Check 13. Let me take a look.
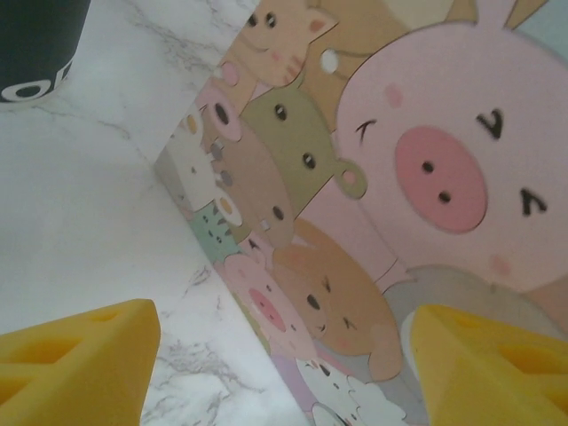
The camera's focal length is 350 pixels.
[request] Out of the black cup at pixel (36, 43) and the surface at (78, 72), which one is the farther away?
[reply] The surface at (78, 72) is farther.
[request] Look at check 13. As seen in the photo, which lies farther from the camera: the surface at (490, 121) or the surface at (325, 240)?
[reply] The more distant is the surface at (325, 240).
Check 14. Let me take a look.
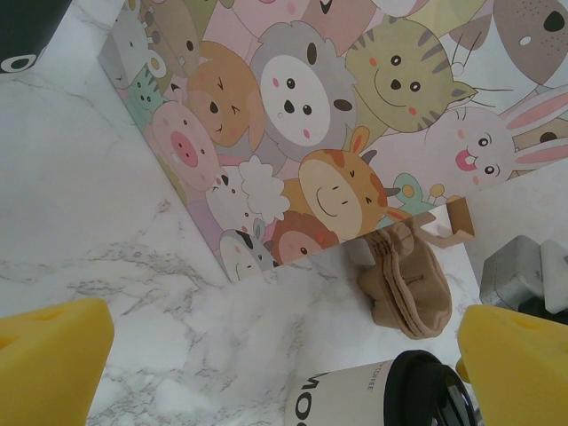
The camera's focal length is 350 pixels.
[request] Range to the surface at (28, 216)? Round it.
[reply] Roughly 0.20 m from the viewpoint.
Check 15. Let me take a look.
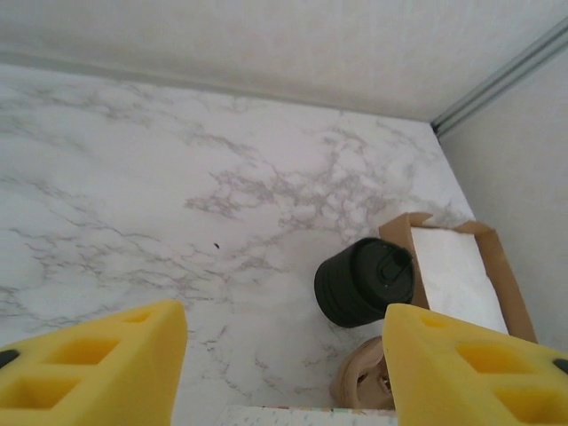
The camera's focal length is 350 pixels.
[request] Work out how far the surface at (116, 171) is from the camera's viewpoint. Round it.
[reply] The surface at (116, 171) sits about 0.36 m away.
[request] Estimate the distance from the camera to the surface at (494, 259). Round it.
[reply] Somewhere near 0.56 m.
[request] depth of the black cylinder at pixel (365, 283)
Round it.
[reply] 0.35 m or so.
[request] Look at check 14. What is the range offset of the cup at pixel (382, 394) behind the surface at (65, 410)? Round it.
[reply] Depth difference is 0.14 m.
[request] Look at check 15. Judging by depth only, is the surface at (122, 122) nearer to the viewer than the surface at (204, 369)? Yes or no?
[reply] no
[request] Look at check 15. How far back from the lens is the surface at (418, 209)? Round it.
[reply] Estimated at 0.59 m.
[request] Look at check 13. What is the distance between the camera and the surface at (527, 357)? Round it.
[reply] I'd say 0.07 m.
